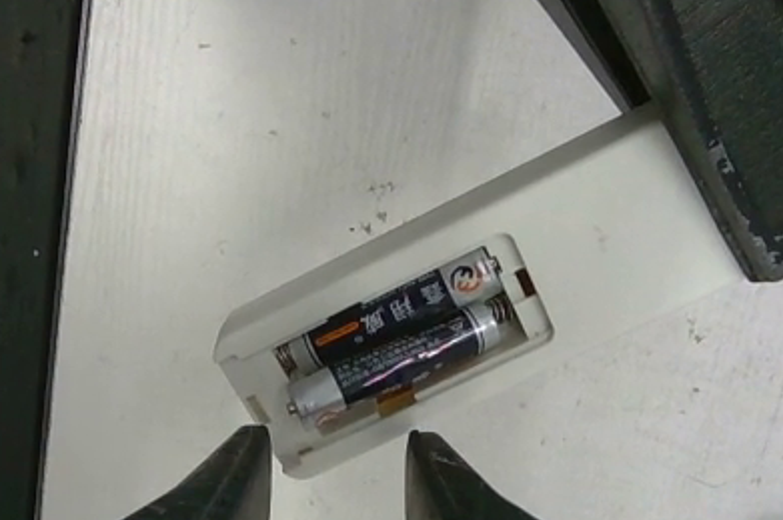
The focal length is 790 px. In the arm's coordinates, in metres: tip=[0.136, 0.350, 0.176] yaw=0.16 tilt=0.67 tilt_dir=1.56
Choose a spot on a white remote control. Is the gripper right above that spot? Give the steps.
White remote control: pixel (595, 243)
Spot straight below the gripper: (325, 425)
Error right in the picture: about 0.052 m
Error up in the picture: about 0.038 m
Picture right, in the arm's axes = (cos(yaw), sin(yaw)) = (cos(0.16), sin(0.16)) = (0.987, 0.159)
Picture up, in the arm's axes = (-sin(yaw), cos(yaw)) = (-0.159, 0.987)
Move = error right * picture right + error up * picture up = 0.052 * (0.987, 0.159) + 0.038 * (-0.159, 0.987) = (0.045, 0.046) m
Goal = tip + move = (0.136, 0.350) + (0.045, 0.046) = (0.181, 0.396) m
Distance to move = sqrt(0.045^2 + 0.046^2) = 0.064 m
Lined up (within 0.02 m)? 0.064 >= 0.02, so no
